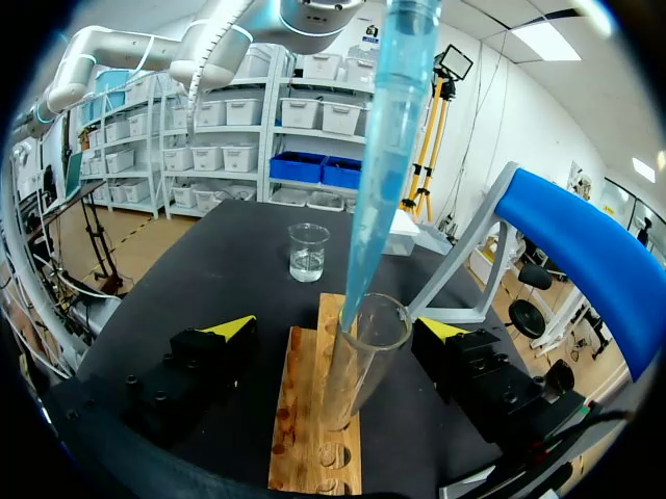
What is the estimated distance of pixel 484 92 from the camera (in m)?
1.627

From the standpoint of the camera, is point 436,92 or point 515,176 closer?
point 515,176

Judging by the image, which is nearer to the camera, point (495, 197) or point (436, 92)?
point (495, 197)

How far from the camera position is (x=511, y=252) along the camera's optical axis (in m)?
2.065

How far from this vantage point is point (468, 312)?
32.9cm

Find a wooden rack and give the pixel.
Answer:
(313, 438)

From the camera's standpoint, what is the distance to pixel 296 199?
2004 mm

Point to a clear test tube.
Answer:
[359,364]

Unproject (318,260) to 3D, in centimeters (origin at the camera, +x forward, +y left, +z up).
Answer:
(35.5, 3.0, -2.8)

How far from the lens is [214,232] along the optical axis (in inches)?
17.97

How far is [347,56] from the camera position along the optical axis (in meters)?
1.564

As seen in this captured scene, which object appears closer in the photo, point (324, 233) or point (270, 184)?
point (324, 233)

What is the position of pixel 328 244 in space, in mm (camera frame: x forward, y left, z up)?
(488, 21, -3)

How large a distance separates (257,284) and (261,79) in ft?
5.576

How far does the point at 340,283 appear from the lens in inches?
15.10

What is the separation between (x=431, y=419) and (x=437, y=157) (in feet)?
7.934

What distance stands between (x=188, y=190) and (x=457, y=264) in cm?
231.6

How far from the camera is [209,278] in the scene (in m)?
0.331

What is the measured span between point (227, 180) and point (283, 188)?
616mm
